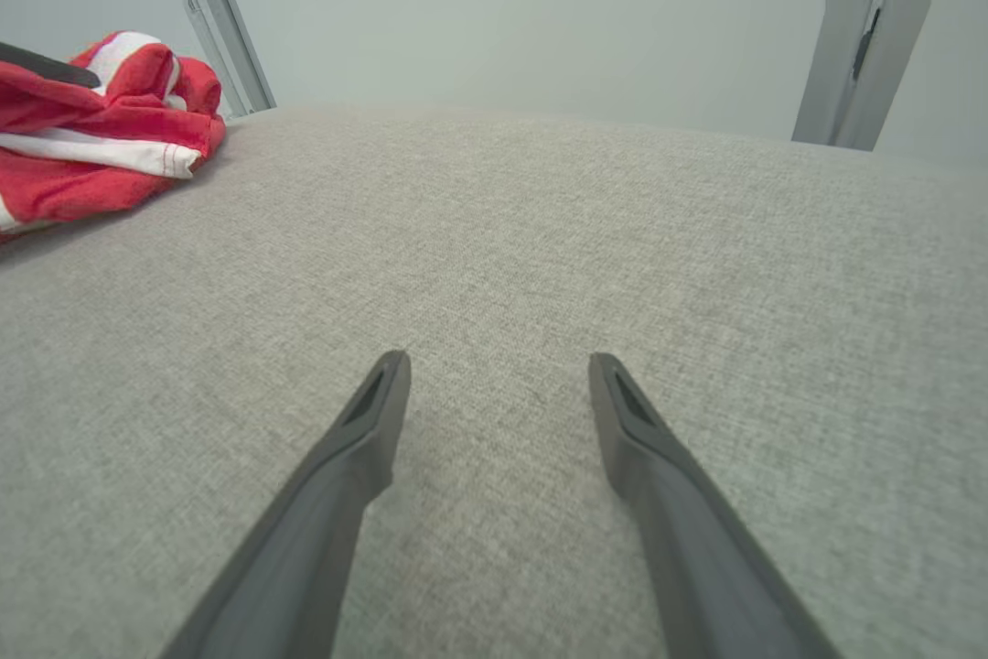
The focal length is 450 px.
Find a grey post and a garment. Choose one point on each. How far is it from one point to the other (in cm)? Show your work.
Grey post: at (857, 69), depth ≈ 40.1 cm
Garment: at (54, 138), depth ≈ 23.3 cm
Offset in the image plane ≈ 58.8 cm
Depth offset = 40.1 - 23.3 = 16.8 cm
Distance = √(offset in the image plane² + depth offset²) = √(58.8² + 16.8²) = 61.2 cm
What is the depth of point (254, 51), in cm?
89.0
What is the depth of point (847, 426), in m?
0.094
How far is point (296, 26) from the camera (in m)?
0.784
